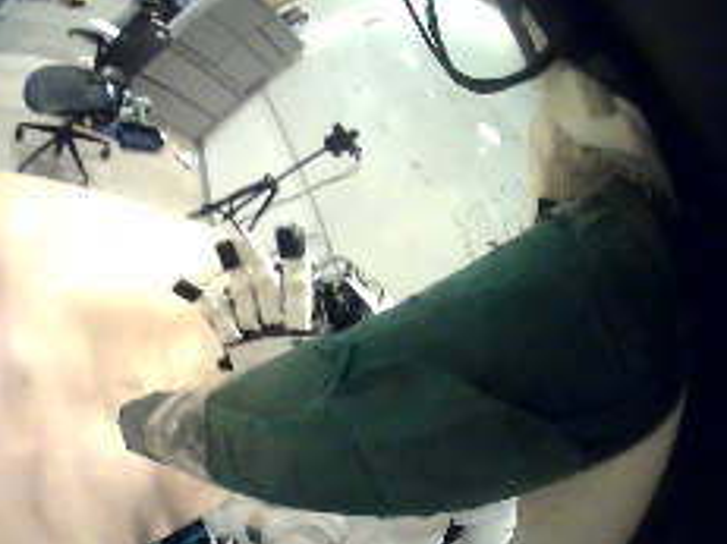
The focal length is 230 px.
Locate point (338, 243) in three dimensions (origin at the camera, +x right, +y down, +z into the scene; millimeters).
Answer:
(-130, -154, 1306)

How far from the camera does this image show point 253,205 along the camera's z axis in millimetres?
1431

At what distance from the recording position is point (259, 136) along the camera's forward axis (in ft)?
5.306

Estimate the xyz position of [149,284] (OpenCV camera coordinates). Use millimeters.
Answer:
(-447, 9, 363)

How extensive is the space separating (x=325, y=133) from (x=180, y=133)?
147.1 centimetres

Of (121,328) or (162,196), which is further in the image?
(162,196)

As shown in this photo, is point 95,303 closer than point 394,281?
Yes

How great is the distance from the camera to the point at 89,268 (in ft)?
0.775

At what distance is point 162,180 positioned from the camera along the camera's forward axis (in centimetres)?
127.3

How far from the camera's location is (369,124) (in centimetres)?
138.5

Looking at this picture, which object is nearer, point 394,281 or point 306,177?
point 394,281

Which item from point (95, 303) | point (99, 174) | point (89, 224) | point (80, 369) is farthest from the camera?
point (99, 174)

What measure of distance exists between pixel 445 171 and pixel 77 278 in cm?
147.0

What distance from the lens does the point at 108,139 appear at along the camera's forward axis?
87.9cm

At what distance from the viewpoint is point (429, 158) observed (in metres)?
1.264

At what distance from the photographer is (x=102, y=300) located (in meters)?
0.245

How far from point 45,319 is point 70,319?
0.047 m

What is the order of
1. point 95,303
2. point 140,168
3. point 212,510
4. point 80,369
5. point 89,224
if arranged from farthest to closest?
1. point 140,168
2. point 212,510
3. point 89,224
4. point 95,303
5. point 80,369

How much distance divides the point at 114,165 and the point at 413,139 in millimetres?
1832

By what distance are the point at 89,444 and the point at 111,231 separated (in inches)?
17.39

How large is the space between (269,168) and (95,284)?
150.9 cm

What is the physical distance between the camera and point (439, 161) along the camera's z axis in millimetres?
1250

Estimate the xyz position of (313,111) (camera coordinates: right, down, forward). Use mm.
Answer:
(-250, -1138, 1519)
